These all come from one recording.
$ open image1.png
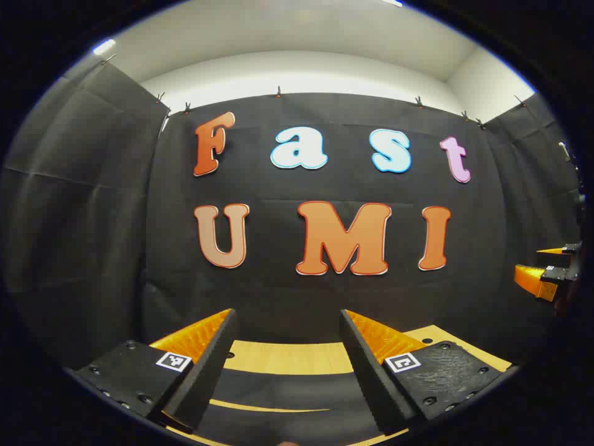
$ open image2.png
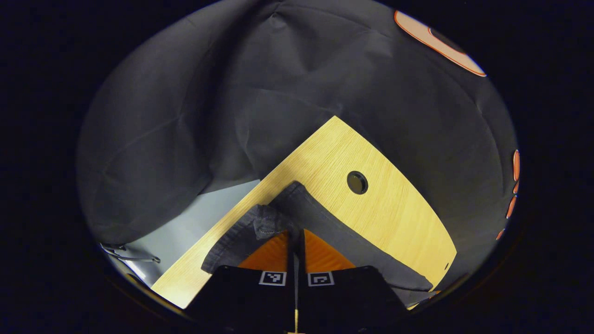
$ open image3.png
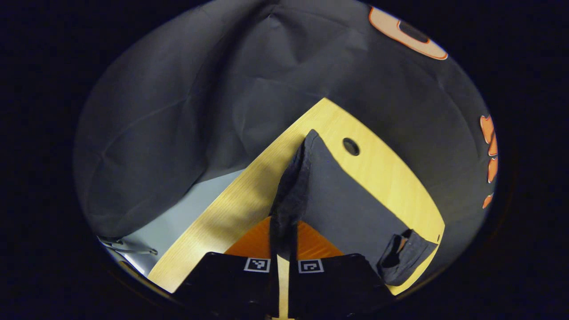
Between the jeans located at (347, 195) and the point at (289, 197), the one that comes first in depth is the point at (289, 197).
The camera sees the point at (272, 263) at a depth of 0.061 m.
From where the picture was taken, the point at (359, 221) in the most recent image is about 0.210 m away.
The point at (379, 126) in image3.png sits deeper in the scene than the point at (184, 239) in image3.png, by 0.265 m.
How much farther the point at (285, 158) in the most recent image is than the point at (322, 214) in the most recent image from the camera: 0.038 m.
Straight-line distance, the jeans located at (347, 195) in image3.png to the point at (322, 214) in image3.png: 0.069 m.
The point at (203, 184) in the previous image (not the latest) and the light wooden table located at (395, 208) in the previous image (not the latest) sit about 0.896 m from each other.
